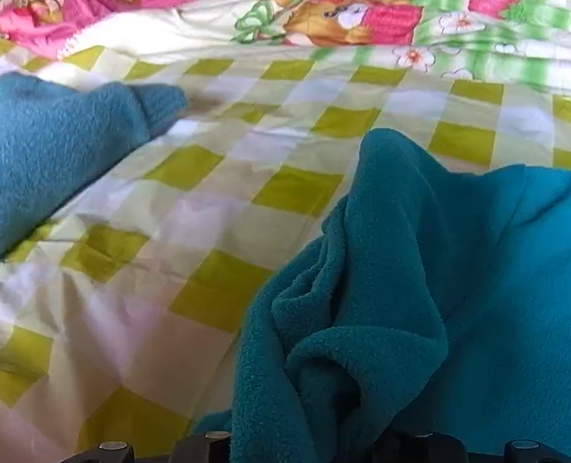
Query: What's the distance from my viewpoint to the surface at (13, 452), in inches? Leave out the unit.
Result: 8.6
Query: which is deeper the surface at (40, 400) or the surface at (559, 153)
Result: surface at (559, 153)
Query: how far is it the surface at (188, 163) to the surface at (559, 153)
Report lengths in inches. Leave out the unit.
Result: 13.1
